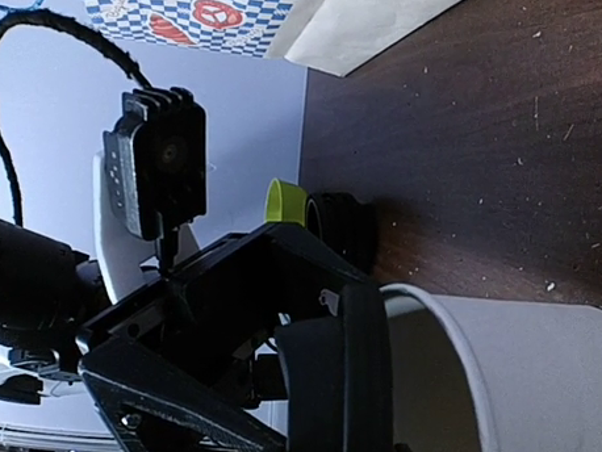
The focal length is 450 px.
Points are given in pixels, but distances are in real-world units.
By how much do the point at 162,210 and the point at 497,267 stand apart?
17.8 centimetres

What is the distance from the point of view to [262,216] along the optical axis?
28.82 inches

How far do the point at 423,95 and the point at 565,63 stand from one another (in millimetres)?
144

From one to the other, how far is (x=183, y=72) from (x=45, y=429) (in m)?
0.689

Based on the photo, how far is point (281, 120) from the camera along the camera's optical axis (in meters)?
0.719

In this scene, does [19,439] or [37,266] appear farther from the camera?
[19,439]

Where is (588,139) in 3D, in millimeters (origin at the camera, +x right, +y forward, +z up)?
(128, 169, 39)

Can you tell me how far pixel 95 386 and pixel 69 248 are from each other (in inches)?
4.26

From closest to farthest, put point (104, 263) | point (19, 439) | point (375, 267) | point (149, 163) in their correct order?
point (149, 163), point (104, 263), point (375, 267), point (19, 439)

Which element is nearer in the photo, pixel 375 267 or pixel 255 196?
pixel 375 267

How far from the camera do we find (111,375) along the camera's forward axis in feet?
0.436

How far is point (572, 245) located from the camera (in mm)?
179

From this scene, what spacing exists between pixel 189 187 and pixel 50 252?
10.0cm

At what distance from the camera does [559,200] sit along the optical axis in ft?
0.616

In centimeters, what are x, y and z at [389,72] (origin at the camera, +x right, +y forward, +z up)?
(7.8, 37.7, 13.7)

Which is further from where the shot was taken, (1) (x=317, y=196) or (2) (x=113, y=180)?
(1) (x=317, y=196)

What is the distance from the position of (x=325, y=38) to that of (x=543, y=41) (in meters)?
0.235

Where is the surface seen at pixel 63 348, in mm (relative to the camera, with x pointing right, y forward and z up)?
(-147, 243, -75)

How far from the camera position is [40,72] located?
61.9 centimetres

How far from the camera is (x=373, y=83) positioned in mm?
411

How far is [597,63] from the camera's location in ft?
0.530

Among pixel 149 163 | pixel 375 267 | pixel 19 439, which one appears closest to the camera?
pixel 149 163

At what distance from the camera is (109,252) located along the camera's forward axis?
173 mm
